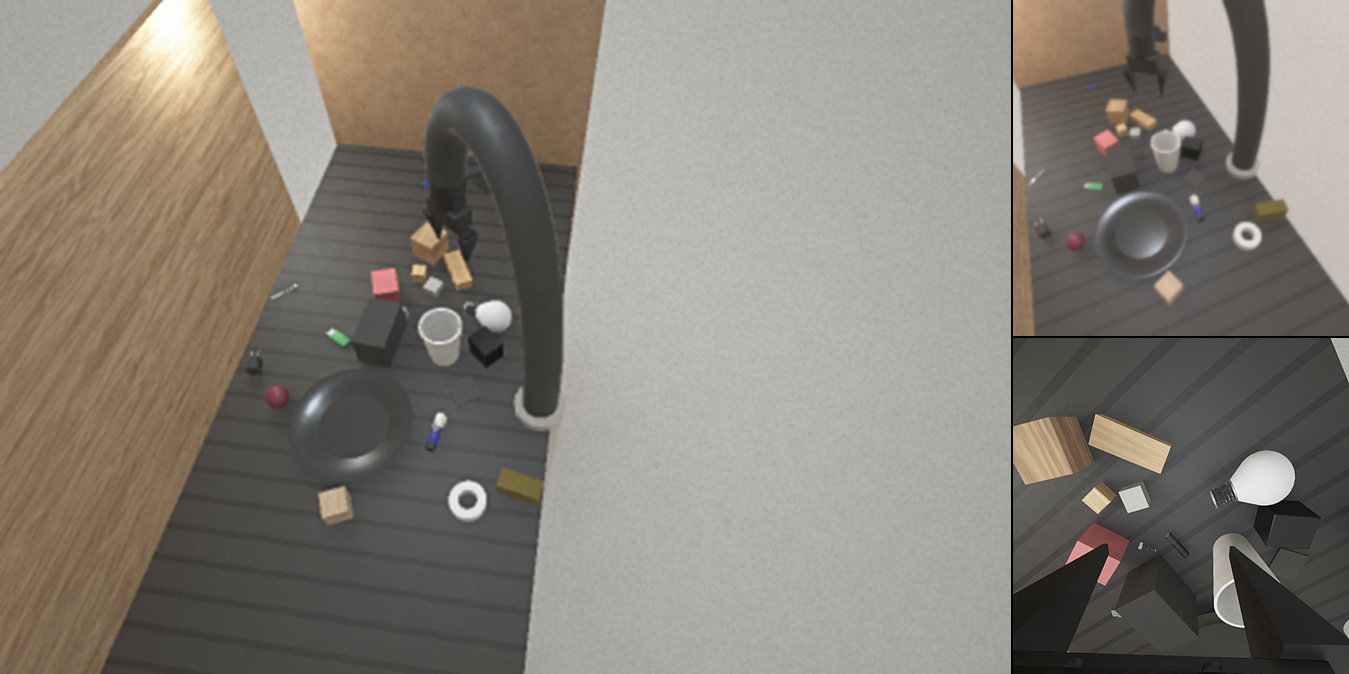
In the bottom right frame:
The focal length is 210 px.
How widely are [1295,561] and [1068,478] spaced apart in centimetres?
33.2

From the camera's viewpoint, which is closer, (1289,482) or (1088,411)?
(1289,482)

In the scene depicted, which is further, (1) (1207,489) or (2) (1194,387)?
(1) (1207,489)

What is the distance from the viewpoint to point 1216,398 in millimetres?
225

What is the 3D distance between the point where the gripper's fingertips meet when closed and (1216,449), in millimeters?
160

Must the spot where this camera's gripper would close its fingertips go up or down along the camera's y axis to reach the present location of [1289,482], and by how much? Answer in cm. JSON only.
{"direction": "up", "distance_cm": 4.9}

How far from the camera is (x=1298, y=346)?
206 millimetres

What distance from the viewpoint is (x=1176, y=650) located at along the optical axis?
0.375m

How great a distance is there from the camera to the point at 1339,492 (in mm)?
265

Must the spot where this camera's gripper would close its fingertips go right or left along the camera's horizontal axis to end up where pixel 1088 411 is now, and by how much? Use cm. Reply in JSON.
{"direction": "left", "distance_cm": 9.6}

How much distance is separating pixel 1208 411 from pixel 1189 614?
0.852 feet

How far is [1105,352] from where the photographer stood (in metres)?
0.210

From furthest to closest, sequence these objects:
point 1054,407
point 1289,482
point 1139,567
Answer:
point 1139,567 → point 1054,407 → point 1289,482

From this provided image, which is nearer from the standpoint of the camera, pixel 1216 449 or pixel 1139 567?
pixel 1216 449

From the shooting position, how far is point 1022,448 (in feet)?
0.646

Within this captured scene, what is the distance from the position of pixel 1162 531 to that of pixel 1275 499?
0.152 metres

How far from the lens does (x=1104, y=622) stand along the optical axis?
1.200 ft

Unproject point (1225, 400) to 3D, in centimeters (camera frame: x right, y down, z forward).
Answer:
(4.8, -11.4, 22.5)

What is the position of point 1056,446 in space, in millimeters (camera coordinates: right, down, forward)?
(-117, -56, 196)

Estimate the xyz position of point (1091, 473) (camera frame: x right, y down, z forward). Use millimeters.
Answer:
(-112, -41, 260)

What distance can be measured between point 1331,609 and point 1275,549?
0.537 feet

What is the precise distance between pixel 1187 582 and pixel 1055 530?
208 mm

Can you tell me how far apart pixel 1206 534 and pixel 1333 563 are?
195 millimetres

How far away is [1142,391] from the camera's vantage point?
223 mm

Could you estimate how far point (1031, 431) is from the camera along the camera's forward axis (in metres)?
0.191

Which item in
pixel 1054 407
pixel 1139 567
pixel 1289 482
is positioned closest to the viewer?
pixel 1289 482

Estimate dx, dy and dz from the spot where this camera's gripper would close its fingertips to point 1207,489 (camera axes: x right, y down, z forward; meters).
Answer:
(0.042, -0.047, 0.141)
